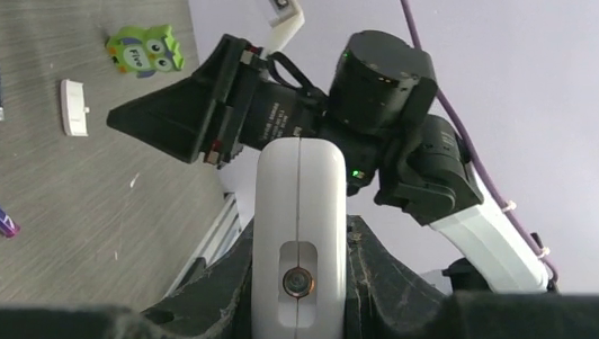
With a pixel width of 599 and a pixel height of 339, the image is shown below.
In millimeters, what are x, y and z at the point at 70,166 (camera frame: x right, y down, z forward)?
(-203, -3, 438)

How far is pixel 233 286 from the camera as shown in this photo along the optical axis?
0.292 feet

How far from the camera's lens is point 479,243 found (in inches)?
17.68

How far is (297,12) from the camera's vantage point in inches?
14.50

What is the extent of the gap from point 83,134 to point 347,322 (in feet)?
1.414

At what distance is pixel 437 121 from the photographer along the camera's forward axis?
41.1 centimetres

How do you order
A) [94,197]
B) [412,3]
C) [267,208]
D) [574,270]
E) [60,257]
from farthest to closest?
[574,270]
[412,3]
[94,197]
[60,257]
[267,208]

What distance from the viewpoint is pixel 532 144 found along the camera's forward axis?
807 mm

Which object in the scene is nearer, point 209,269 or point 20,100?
point 209,269

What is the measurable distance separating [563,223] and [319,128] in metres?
0.670

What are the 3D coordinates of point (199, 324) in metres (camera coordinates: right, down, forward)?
(-0.013, 0.020, 0.065)

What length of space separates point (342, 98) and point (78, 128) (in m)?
0.253

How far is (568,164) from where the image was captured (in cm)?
81.2

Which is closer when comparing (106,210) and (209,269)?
(209,269)

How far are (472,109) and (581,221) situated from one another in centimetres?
28.9

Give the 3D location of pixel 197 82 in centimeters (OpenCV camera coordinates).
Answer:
(-7.6, -6.5, 36.6)

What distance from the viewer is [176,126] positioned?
0.375 metres

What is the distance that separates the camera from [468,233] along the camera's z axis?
437 mm

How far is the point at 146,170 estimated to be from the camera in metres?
0.582

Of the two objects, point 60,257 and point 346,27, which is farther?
point 346,27

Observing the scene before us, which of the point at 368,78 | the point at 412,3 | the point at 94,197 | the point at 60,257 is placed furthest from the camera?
the point at 412,3

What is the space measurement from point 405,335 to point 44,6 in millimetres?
455

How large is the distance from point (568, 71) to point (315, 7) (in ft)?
1.376
